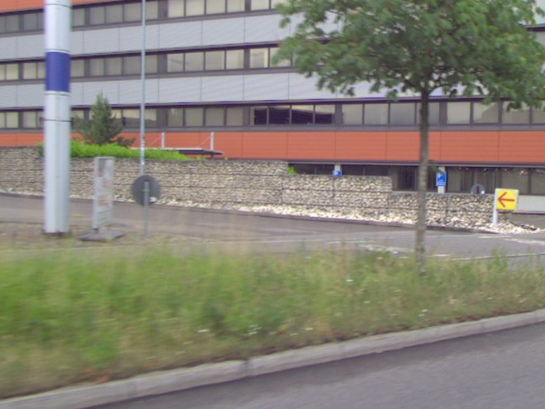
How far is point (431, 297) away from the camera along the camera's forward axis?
7.88 meters

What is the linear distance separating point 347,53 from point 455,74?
1.45 m

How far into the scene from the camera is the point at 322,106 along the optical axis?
50.4 meters

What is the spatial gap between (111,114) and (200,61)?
993 centimetres

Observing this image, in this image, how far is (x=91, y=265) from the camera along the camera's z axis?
6783 mm

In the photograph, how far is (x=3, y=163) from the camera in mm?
30261

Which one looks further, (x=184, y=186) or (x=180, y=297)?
(x=184, y=186)

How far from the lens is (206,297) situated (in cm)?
632

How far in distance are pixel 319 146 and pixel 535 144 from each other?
14020 millimetres

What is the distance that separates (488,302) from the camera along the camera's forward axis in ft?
25.8

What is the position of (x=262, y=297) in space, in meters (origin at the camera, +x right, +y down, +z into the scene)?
(-0.10, 0.97, 7.22)

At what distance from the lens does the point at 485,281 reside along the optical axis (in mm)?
8846

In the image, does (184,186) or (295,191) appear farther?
(184,186)

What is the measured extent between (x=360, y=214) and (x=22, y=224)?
10538mm

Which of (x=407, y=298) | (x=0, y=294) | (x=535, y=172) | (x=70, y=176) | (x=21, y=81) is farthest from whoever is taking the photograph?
(x=21, y=81)

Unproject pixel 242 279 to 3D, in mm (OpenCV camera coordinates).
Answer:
(-341, 845, 7865)

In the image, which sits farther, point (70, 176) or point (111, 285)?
point (70, 176)

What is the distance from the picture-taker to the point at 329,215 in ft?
70.2

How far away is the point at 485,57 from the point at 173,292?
4.80 metres

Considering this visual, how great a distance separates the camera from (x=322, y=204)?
2342 cm

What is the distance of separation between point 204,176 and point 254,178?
7.14ft

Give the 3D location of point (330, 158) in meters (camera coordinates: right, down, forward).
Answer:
(4.02, -3.01, 44.59)

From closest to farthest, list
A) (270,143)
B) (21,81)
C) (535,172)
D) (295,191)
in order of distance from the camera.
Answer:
1. (295,191)
2. (535,172)
3. (270,143)
4. (21,81)
